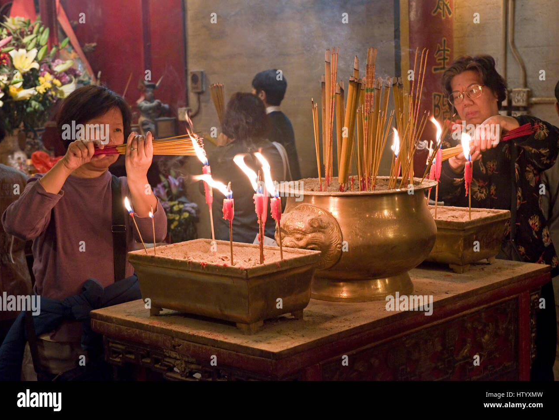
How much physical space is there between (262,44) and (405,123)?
3.88 meters

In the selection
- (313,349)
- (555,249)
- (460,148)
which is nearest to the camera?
(313,349)

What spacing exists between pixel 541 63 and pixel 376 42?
111cm

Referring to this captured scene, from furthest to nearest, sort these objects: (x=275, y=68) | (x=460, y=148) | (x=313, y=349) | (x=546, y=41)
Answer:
(x=275, y=68) → (x=546, y=41) → (x=460, y=148) → (x=313, y=349)

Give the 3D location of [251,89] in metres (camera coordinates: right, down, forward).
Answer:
(-0.25, -1.06, 5.90)

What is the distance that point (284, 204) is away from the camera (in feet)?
13.3

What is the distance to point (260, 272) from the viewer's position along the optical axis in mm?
1593

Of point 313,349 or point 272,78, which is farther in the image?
point 272,78

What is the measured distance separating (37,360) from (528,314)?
1619 millimetres

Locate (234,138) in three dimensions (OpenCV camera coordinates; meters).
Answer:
(-0.26, -0.40, 3.80)

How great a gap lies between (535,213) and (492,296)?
765mm

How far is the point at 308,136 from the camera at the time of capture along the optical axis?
218 inches

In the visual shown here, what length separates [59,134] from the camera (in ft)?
7.29

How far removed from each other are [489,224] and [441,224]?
18 cm

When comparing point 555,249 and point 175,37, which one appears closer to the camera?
point 555,249

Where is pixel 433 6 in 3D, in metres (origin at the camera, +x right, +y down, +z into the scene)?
(1.04, -1.38, 4.53)

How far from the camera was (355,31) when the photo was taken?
486 centimetres

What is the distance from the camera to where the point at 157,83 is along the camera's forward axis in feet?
21.5

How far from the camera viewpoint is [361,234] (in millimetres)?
1883

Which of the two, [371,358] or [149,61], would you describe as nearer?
[371,358]

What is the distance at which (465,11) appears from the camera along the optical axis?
183 inches

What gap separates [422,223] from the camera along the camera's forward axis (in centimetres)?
199

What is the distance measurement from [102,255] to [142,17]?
4.83m
